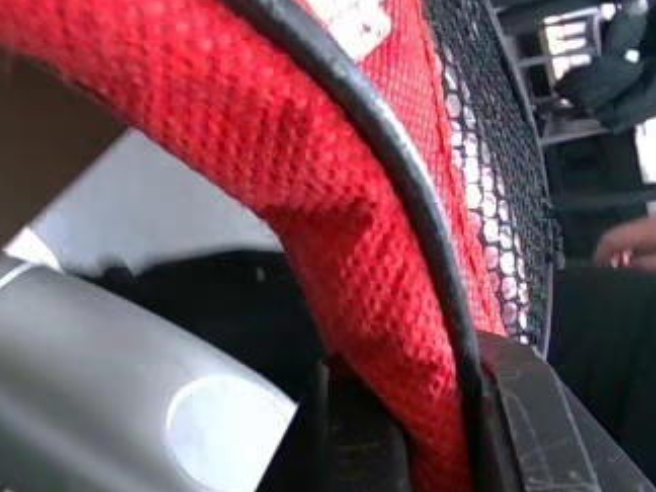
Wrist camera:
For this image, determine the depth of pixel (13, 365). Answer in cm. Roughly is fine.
Somewhere near 31 cm.
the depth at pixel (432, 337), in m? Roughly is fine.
It's about 0.07 m away.
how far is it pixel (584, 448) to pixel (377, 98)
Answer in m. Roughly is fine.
roughly 0.04 m
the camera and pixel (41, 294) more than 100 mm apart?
yes
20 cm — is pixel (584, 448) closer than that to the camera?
yes
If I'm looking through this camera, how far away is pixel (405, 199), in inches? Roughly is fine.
Around 3 in.
